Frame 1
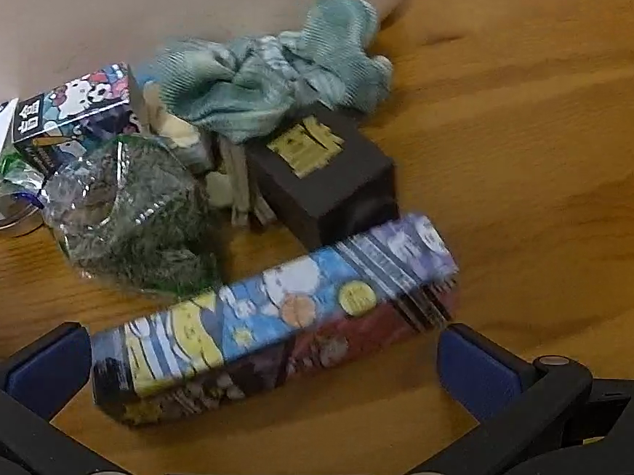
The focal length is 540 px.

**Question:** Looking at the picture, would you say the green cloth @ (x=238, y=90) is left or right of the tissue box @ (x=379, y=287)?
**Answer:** left

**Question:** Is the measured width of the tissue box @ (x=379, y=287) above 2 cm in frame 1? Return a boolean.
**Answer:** true

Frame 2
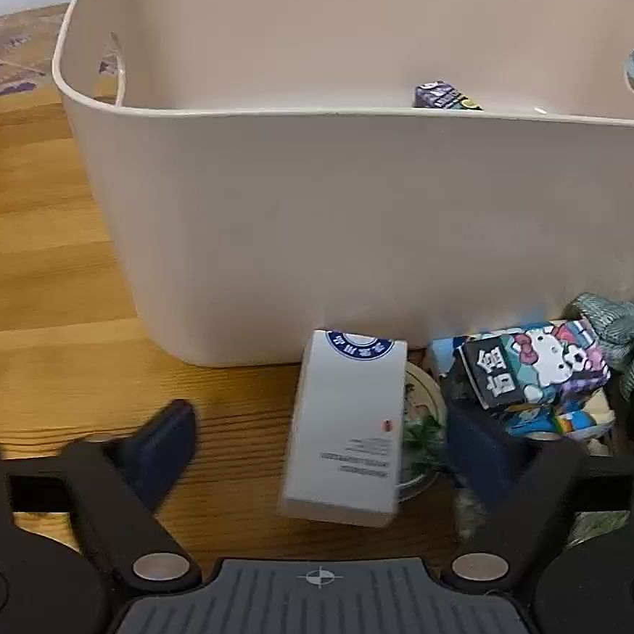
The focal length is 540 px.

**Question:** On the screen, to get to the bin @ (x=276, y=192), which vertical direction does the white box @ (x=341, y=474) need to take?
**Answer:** up

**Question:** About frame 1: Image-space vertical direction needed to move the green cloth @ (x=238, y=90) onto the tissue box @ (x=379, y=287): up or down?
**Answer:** down

